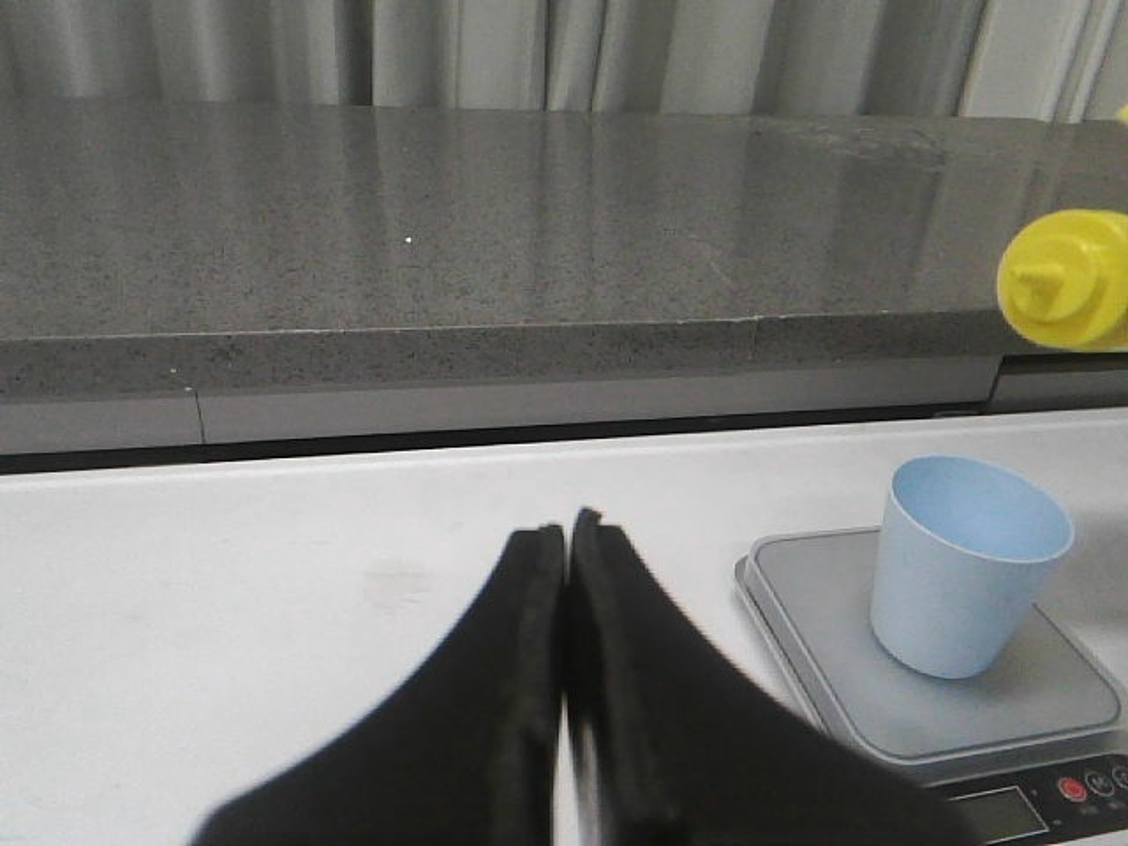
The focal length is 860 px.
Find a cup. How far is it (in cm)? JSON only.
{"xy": [945, 608], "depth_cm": 37.1}
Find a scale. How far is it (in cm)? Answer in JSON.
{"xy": [1019, 744], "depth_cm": 37.3}
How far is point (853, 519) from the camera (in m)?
0.563
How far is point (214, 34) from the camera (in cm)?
101.5
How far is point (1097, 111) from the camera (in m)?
1.268
